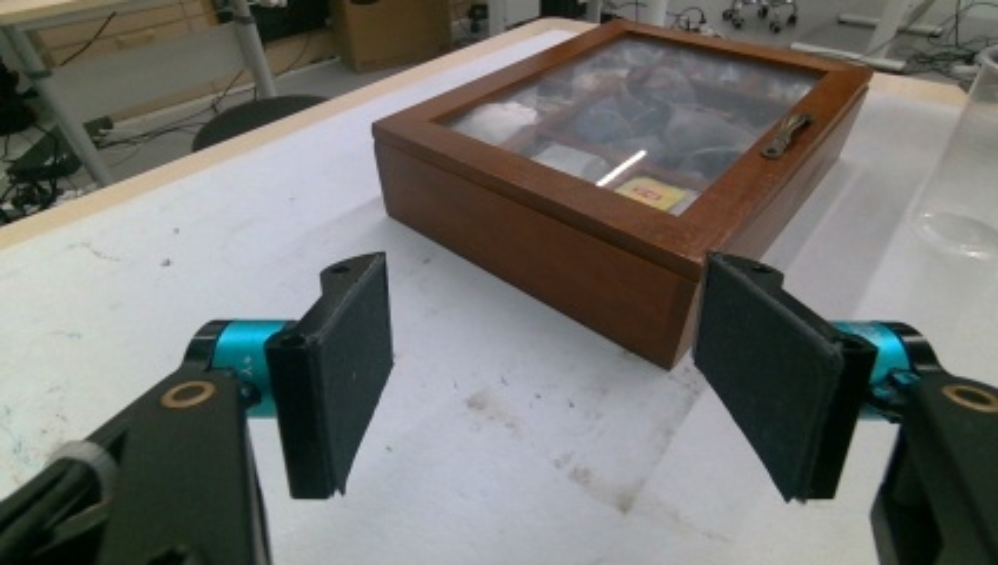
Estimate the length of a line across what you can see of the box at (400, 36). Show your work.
True size: about 55.5 cm
Edges: (337, 36), (450, 36)
Size in the image = 450 - 337 = 113 px
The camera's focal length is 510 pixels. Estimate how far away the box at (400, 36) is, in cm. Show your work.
Depth = focal length * true size / size in the image = 510 * 55.5 / 113 = 250.5 cm
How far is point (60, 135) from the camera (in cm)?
195.5
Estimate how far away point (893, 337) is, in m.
0.079
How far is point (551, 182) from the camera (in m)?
0.229
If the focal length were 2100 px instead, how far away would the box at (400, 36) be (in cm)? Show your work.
Depth = focal length * true size / size in the image = 2100 * 55.5 / 113 = 1031.4 cm
